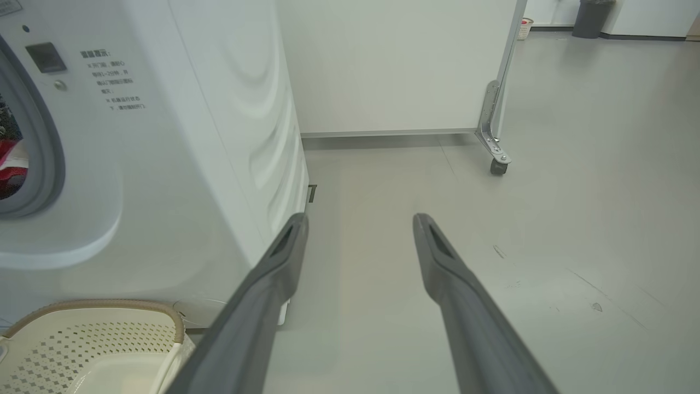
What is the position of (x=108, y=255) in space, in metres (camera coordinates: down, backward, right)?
(0.053, -0.333, -0.305)

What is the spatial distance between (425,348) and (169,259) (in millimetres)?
430

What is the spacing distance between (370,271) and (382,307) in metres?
0.088

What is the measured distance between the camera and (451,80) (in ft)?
2.581

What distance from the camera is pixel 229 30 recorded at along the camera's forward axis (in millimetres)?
324

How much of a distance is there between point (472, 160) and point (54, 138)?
95.5 cm

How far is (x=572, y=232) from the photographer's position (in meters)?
0.638

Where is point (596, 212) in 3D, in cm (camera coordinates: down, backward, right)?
(-0.5, -68.0, 66.5)

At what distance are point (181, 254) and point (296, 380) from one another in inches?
11.11

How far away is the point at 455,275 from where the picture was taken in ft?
0.272

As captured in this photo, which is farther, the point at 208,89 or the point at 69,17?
the point at 208,89

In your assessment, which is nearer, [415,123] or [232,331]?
[232,331]

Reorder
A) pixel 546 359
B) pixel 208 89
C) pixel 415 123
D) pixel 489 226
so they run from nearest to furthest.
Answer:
pixel 208 89
pixel 546 359
pixel 489 226
pixel 415 123

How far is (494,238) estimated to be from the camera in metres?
0.643

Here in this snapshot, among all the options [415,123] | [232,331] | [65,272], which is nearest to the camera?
[232,331]

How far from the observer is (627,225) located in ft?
2.086

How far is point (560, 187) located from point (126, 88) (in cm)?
97.6

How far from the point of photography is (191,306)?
42.6cm

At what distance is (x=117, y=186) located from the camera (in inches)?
10.91

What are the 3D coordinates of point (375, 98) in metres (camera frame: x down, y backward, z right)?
(-0.357, -0.818, 0.087)

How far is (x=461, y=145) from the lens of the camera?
957mm

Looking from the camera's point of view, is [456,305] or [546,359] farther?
[546,359]

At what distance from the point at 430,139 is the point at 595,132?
626 mm
